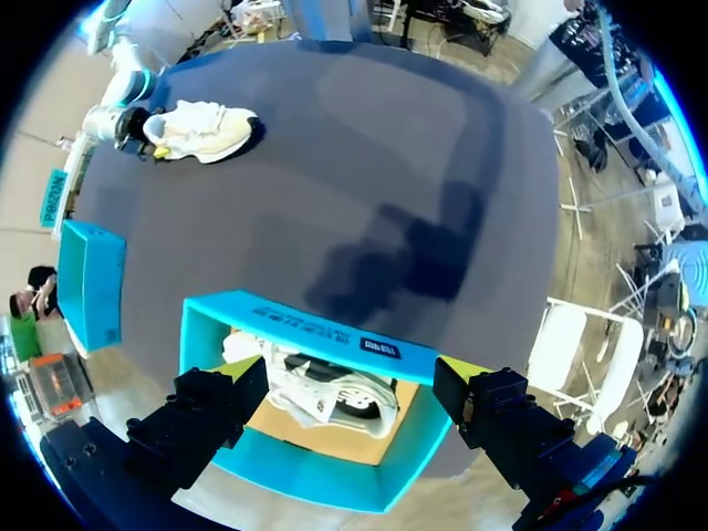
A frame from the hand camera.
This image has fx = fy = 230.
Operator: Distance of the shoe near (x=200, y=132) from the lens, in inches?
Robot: 12.1 inches
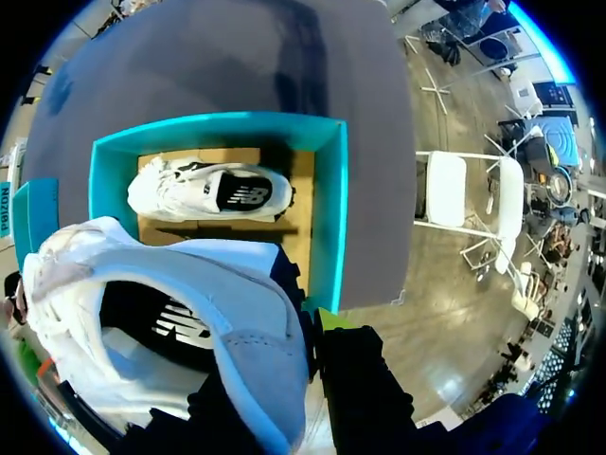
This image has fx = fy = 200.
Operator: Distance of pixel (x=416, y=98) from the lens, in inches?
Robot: 44.2 inches
